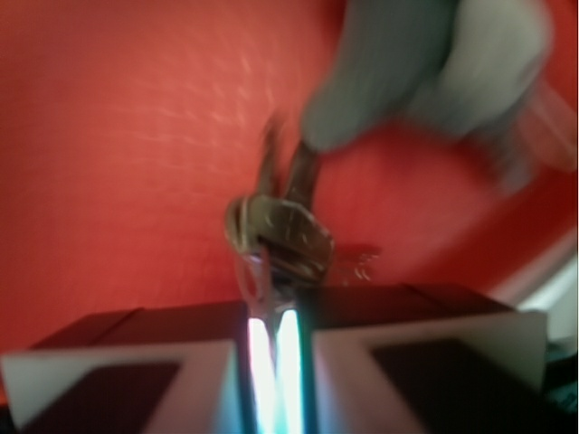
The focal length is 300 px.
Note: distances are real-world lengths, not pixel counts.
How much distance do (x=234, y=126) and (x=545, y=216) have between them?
0.116 meters

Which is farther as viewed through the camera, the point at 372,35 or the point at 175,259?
the point at 175,259

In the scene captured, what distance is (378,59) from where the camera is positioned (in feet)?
0.246

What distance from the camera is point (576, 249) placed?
9.9cm

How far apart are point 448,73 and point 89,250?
129 mm

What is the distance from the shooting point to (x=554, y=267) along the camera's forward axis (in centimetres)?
10.0

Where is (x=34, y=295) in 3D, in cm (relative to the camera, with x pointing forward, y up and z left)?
(11.3, -3.0, 9.7)

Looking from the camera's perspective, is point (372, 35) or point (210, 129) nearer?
point (372, 35)

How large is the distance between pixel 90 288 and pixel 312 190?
93mm

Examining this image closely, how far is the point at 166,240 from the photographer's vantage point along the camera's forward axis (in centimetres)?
10.9

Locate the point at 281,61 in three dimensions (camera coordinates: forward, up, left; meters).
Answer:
(0.098, 0.053, -0.002)

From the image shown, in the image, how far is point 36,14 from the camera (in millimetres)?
94

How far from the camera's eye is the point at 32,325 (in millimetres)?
115

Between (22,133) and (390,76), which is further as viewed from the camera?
(22,133)

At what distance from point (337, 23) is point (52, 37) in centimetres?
10.0

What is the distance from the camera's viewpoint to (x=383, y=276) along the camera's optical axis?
112 mm

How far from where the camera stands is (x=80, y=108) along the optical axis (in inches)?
3.95

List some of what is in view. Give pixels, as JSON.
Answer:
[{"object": "silver keys", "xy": [280, 237]}]
